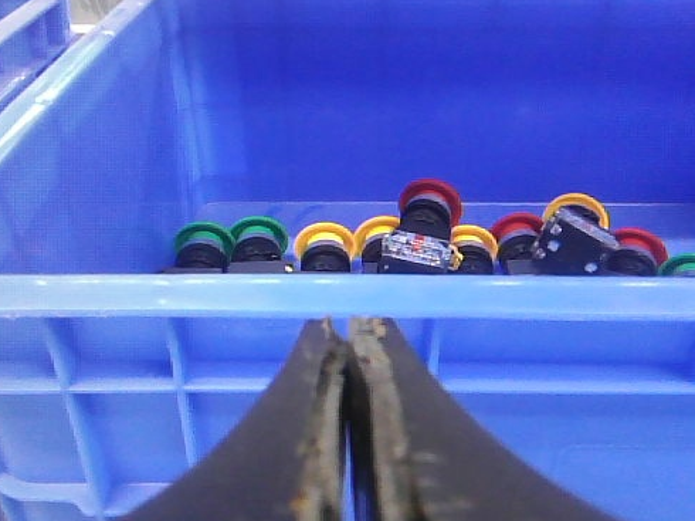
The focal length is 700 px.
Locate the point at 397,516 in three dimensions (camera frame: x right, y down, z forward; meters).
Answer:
(0.004, 0.022, 0.063)

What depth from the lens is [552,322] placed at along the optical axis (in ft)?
0.583

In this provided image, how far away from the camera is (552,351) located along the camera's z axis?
0.185m

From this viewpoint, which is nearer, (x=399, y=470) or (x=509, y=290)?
(x=399, y=470)

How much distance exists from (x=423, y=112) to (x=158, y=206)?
180mm

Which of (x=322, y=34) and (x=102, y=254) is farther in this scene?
(x=322, y=34)

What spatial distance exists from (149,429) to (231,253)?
21.4 cm

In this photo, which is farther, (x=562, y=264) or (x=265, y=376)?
(x=562, y=264)

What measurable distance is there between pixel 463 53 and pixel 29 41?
249mm

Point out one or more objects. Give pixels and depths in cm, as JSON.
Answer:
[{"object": "blue crate", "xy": [315, 293], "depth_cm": 17.0}]

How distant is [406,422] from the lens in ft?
0.266

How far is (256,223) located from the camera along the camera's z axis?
16.49 inches

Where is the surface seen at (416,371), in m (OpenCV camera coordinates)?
(0.009, 0.015, 0.094)

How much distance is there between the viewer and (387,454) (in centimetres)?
7.5

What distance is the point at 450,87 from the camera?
44.4cm

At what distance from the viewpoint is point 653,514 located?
23.0 cm

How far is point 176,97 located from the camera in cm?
42.8

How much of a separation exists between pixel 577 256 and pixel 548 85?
0.130 meters
